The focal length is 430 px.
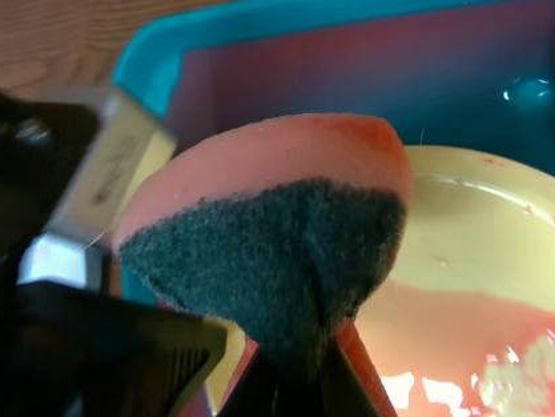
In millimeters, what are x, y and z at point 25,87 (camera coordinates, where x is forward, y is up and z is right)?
(324, 90, -185)

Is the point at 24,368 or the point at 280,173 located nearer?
the point at 280,173

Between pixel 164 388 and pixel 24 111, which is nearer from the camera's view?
pixel 24 111

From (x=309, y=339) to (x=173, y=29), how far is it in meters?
0.22

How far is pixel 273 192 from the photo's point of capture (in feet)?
0.23

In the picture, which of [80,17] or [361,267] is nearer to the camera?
[361,267]

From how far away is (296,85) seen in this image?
0.21 meters

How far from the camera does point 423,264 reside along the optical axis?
176mm

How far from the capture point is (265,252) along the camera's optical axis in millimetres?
70

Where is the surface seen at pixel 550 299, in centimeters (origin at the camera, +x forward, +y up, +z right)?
(15.5, -3.3, 10.1)

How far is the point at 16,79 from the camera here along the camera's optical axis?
1.076 ft

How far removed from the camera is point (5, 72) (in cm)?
33.3

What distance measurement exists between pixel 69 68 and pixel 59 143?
0.725ft

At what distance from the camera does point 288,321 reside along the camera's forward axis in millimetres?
70

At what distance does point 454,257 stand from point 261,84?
125mm

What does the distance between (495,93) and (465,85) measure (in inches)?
0.49

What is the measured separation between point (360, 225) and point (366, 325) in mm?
134

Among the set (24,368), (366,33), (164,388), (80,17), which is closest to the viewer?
(24,368)

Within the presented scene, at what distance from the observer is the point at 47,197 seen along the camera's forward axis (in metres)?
0.11

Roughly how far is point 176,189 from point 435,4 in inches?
5.85

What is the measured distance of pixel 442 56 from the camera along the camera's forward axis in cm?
17.5

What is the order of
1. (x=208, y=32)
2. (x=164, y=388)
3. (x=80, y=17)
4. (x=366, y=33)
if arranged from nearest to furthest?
(x=164, y=388)
(x=366, y=33)
(x=208, y=32)
(x=80, y=17)

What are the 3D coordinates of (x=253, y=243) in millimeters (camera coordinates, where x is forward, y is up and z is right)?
(71, -6, -4)
